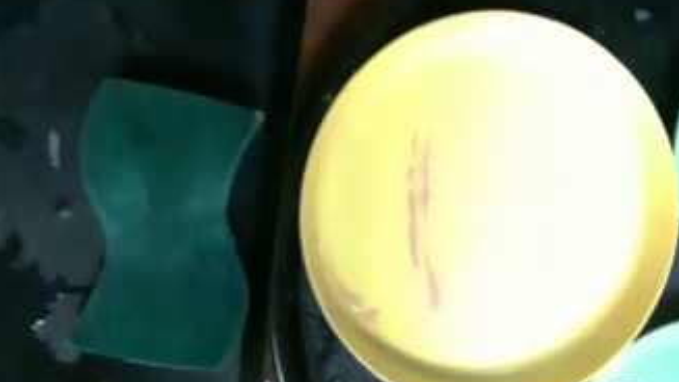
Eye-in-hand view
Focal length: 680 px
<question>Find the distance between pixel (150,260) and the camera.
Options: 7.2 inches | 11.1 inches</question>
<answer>11.1 inches</answer>
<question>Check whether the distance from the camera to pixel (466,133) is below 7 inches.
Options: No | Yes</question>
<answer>No</answer>
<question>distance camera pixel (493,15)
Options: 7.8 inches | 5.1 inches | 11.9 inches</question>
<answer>11.9 inches</answer>
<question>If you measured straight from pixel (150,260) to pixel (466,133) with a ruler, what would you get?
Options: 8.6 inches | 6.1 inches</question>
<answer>6.1 inches</answer>
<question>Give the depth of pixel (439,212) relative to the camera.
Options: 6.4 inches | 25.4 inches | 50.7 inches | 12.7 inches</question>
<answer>12.7 inches</answer>
